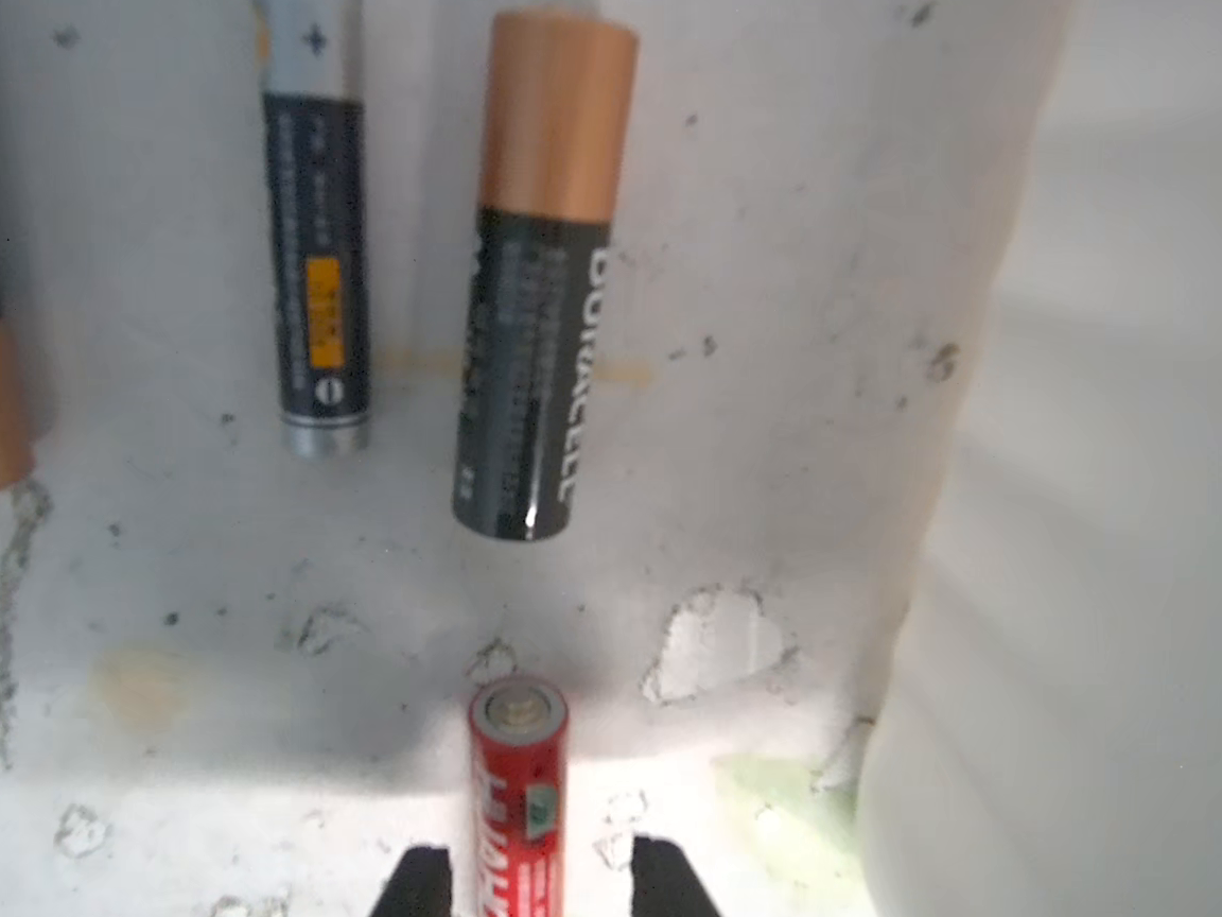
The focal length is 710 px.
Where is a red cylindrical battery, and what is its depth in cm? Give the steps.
Pixel: (516, 711)
Edge pixels: (476, 841), (562, 841)
Apparent span = 562 - 476 = 86 px
Actual span ≈ 1.2 cm
Distance from the camera = focal length · actual span / apparent span = 710 · 1.2 / 86 = 9.9 cm
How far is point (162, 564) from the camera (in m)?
0.087
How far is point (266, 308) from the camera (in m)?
0.078
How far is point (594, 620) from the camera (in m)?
0.095
